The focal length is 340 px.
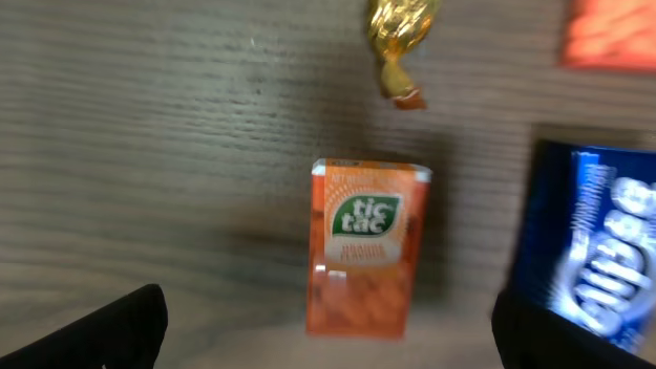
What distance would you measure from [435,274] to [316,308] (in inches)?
2.04

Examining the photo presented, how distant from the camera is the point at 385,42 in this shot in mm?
114

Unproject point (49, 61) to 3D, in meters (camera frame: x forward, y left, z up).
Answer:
(0.114, 0.095, 0.042)

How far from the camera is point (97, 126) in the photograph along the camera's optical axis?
0.119 m

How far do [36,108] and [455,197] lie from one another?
0.155 metres

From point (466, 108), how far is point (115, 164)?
0.423 ft

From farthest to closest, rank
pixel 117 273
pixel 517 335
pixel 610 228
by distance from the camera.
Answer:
pixel 117 273 > pixel 610 228 > pixel 517 335

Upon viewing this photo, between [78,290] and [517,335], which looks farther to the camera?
[78,290]

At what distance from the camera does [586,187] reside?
0.110 metres

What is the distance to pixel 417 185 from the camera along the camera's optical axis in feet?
0.359

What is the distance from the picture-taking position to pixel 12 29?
111 mm

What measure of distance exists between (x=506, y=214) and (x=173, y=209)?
128 millimetres

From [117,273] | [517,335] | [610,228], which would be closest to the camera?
[517,335]

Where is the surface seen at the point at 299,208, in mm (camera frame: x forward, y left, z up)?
(129, 11, -9)

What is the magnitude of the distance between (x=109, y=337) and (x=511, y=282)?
0.138 metres

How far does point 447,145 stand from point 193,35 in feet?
0.322

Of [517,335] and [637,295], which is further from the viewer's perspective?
[637,295]

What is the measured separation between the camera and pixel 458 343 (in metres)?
0.145

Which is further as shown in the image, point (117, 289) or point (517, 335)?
point (117, 289)

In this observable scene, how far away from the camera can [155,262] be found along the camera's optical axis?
131mm

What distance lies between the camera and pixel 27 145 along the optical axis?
118mm

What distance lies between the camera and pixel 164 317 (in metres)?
0.101

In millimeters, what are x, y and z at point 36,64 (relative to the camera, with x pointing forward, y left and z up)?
(114, 100, 41)
